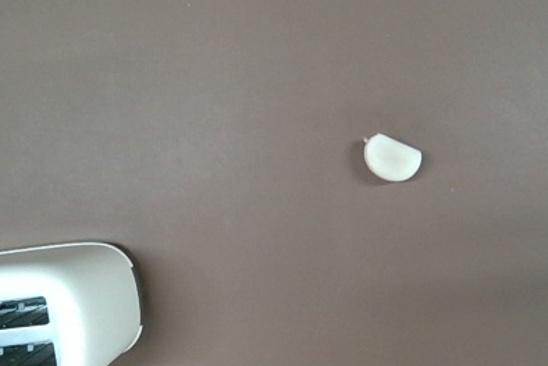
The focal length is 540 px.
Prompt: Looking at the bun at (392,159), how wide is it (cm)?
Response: 4.6 centimeters.

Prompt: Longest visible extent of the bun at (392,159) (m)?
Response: 0.065 meters.

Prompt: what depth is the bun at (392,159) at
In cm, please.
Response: 59.7 centimeters.

